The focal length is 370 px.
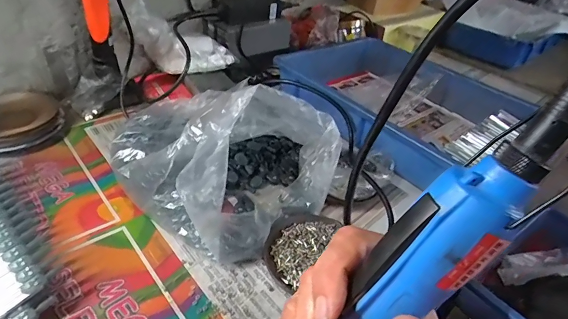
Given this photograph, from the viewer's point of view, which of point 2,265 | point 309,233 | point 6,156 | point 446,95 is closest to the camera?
point 2,265

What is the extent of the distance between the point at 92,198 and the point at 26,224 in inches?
3.45

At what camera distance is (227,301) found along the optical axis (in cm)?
36.2

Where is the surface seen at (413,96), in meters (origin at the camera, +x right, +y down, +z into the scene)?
(0.276, -0.134, 0.784)

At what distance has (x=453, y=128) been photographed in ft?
2.216

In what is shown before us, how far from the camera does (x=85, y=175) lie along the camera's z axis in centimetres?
48.6

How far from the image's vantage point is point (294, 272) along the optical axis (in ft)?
1.238

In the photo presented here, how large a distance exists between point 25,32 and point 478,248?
65.9 cm

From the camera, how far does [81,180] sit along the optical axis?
477 millimetres

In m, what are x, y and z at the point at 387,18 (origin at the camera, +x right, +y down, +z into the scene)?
(0.269, -0.368, 0.960)

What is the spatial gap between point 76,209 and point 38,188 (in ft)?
0.242

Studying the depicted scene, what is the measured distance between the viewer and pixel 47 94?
61.2cm

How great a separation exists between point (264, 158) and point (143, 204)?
180mm

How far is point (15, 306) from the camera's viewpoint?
31.0 centimetres

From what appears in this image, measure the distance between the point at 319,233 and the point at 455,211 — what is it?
0.296 metres

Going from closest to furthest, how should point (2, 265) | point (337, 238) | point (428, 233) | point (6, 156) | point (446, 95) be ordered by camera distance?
1. point (428, 233)
2. point (337, 238)
3. point (2, 265)
4. point (6, 156)
5. point (446, 95)

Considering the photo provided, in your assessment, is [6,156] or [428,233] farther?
[6,156]

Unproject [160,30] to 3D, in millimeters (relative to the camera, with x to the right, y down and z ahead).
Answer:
(-211, -220, 628)

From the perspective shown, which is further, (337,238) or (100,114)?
(100,114)

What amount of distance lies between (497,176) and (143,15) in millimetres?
646

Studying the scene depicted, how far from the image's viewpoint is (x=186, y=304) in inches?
14.00

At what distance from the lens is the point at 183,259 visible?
1.301 feet

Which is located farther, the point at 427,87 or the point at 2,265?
the point at 427,87
